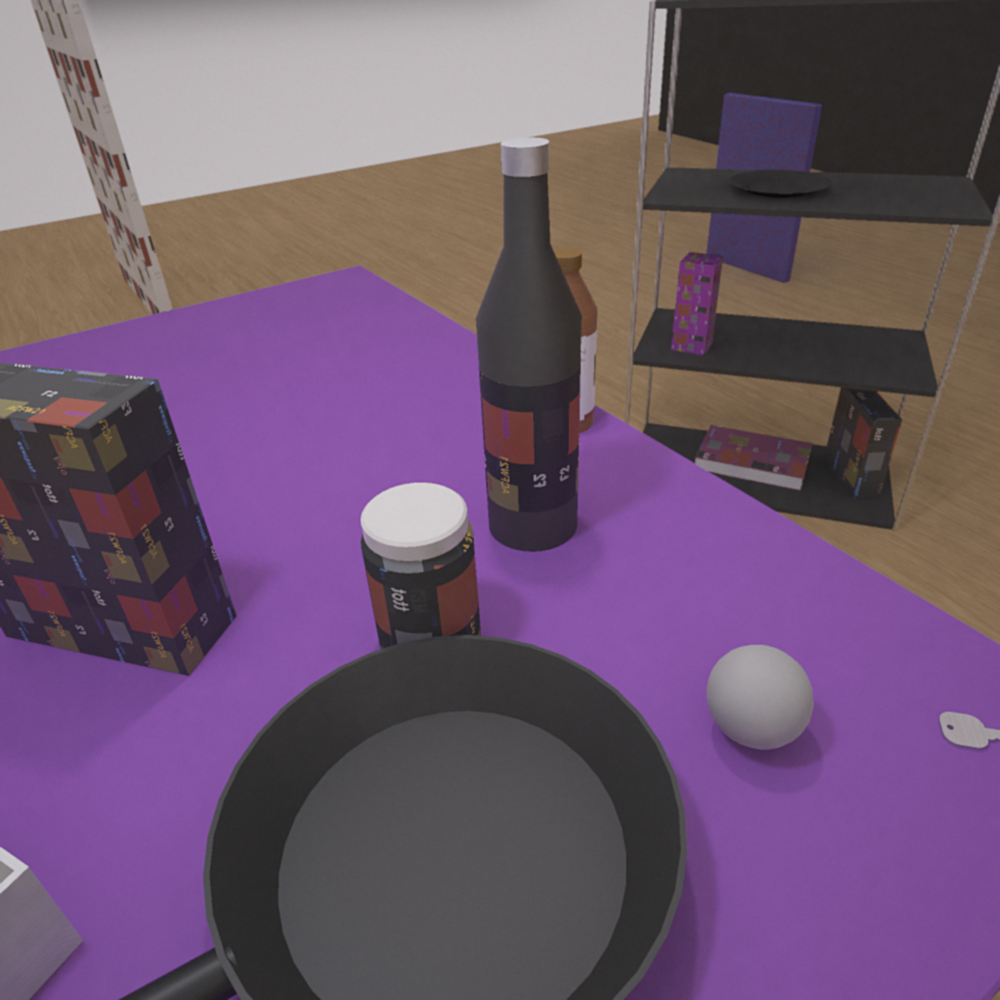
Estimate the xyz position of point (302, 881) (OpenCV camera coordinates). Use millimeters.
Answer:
(-104, 201, 403)

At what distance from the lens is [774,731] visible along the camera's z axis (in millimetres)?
430

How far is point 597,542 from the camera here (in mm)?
630

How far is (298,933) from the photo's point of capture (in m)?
0.381

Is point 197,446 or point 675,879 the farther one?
point 197,446

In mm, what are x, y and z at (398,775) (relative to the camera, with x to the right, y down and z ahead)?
(-60, 163, 453)

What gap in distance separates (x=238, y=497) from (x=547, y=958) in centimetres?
48.4

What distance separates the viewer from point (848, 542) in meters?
1.591

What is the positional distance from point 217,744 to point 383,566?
15.6 centimetres

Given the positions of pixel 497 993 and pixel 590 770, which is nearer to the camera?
pixel 497 993

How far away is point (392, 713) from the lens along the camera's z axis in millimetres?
482

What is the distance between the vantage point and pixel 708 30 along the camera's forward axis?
180.81 inches

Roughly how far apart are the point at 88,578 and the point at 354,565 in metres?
0.194

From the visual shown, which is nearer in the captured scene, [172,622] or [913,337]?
[172,622]

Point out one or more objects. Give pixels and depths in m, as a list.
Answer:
- ball [760, 697]: 0.429 m
- pan [442, 837]: 0.420 m

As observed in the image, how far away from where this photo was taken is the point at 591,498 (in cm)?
68.1

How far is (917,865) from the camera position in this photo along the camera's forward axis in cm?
40.0
